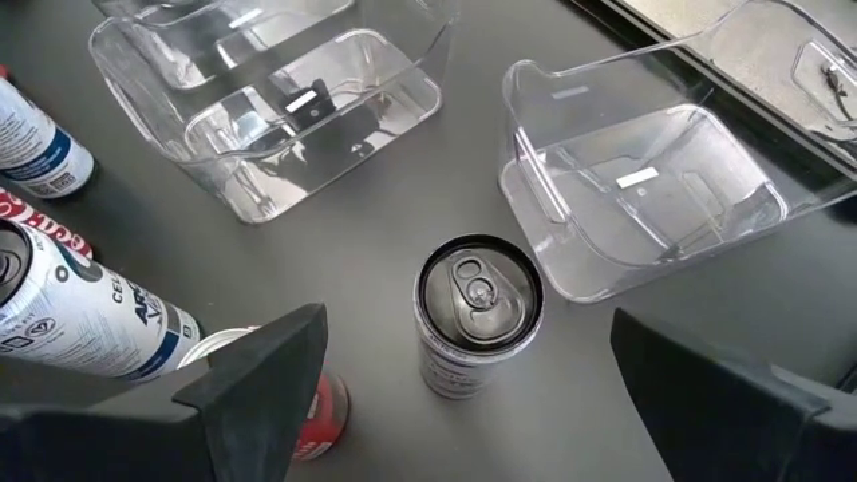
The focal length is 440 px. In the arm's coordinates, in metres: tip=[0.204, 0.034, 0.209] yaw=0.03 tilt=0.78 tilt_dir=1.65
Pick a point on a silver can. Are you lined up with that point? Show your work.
Silver can: pixel (477, 287)
Where the gripper would land if lowered straight down: (464, 361)
Offset right in the image ≈ 0.006 m
Offset up in the image ≈ 0.030 m
Image right, in the arm's axes = (cos(yaw), sin(yaw)) = (cos(0.03), sin(0.03)) = (1.000, 0.030)
Image up, in the arm's axes = (-sin(yaw), cos(yaw)) = (-0.030, 1.000)
Move = offset right × image right + offset up × image up = 0.006 × (1.000, 0.030) + 0.030 × (-0.030, 1.000) = (0.005, 0.030) m
Target = tip + move = (0.204, 0.034) + (0.005, 0.030) = (0.209, 0.064) m
Length of the move = √(0.005² + 0.030²) = 0.030 m
Lined up (within 0.02 m)? 0.030 ≥ 0.02, so no
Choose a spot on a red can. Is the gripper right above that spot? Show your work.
Red can: pixel (14, 208)
Where the gripper would land if lowered straight down: (464, 361)
Offset right in the image ≈ -0.293 m
Offset up in the image ≈ 0.108 m
Image right, in the arm's axes = (cos(yaw), sin(yaw)) = (cos(0.03), sin(0.03)) = (1.000, 0.030)
Image up, in the arm's axes = (-sin(yaw), cos(yaw)) = (-0.030, 1.000)
Move = offset right × image right + offset up × image up = -0.293 × (1.000, 0.030) + 0.108 × (-0.030, 1.000) = (-0.296, 0.099) m
Target = tip + move = (0.204, 0.034) + (-0.296, 0.099) = (-0.092, 0.133) m
Length of the move = √((-0.296)² + 0.099²) = 0.312 m
Lined up (within 0.02 m)? 0.312 ≥ 0.02, so no
